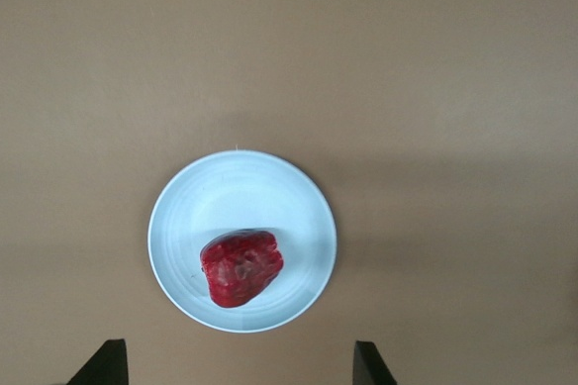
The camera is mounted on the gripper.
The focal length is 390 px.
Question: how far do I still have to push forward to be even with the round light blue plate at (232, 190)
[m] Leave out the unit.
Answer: 0.262

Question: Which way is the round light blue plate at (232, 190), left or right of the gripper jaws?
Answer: left

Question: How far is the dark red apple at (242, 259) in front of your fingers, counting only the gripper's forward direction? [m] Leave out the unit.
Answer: 0.208

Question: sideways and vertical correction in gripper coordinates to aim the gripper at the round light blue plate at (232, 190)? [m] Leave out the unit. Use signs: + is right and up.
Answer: (-0.025, 0.071)

